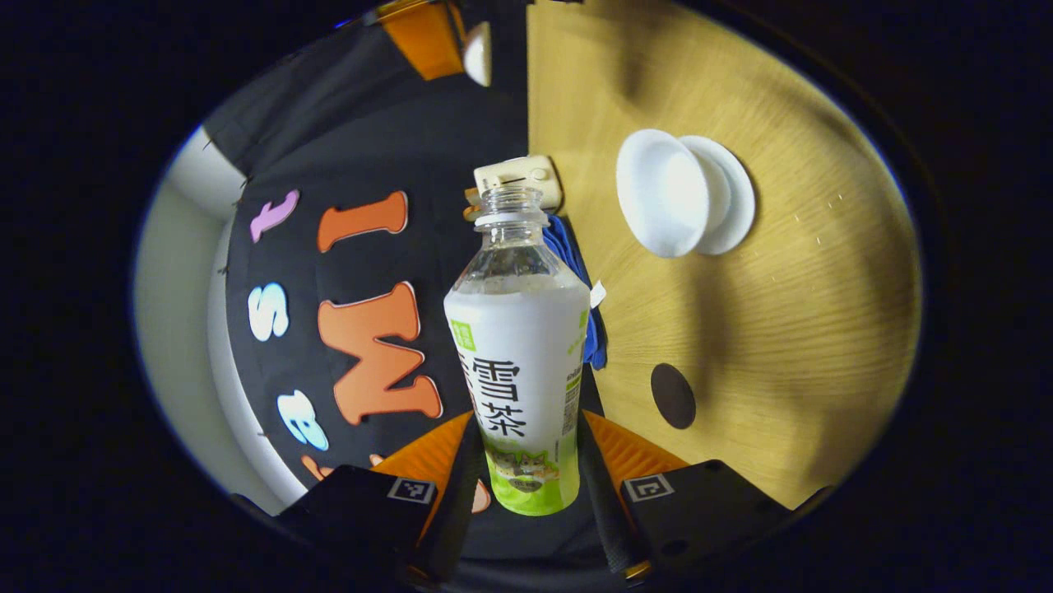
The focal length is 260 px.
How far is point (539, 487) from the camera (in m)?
0.107
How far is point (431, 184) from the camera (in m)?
0.562
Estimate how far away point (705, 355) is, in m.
0.179
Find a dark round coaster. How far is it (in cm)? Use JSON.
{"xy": [670, 389], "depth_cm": 24.1}
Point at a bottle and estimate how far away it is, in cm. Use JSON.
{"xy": [517, 299], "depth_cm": 8.0}
